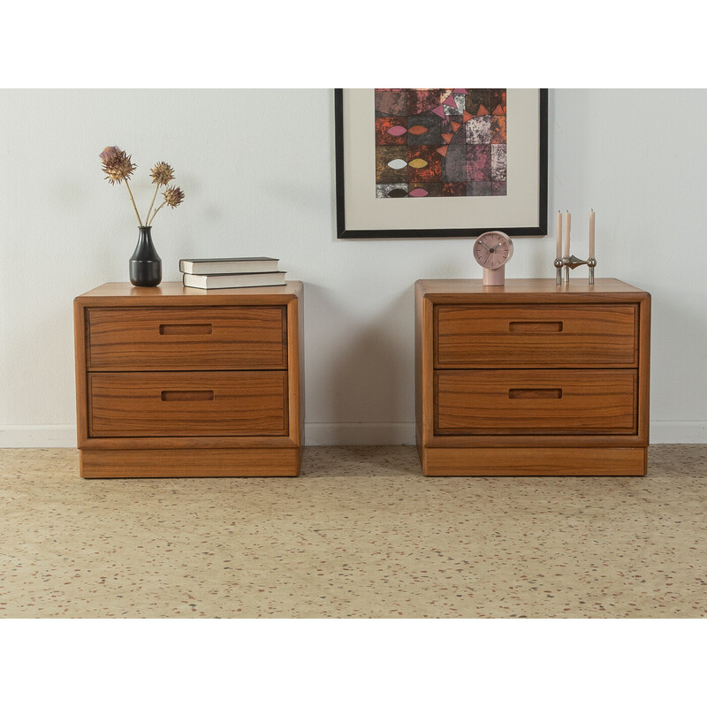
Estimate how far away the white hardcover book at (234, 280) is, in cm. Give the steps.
Edge pixels: (183, 282), (285, 280)
Physical size ≈ 33.9 cm
Apparent size = sqrt((285 - 183)^2 + (282 - 280)^2) = 102 px
Focal length ≈ 880 px
Depth = focal length * physical size / apparent size = 880 * 33.9 / 102 = 292.5 cm
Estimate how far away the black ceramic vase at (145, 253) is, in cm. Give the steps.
Edge pixels: (145, 226), (145, 287)
Physical size ≈ 21.1 cm
Apparent size = 287 - 226 = 61 px
Depth = focal length * physical size / apparent size = 880 * 21.1 / 61 = 304.4 cm
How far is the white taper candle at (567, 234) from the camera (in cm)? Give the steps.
Edge pixels: (567, 211), (566, 257)
Physical size ≈ 15.9 cm
Apparent size = sqrt((567 - 566)^2 + (257 - 211)^2) = 46 px
Depth = focal length * physical size / apparent size = 880 * 15.9 / 46 = 304.2 cm
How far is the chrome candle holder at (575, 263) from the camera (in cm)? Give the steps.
Edge pixels: (553, 264), (596, 264)
Physical size ≈ 14.7 cm
Apparent size = 596 - 553 = 43 px
Depth = focal length * physical size / apparent size = 880 * 14.7 / 43 = 300.8 cm
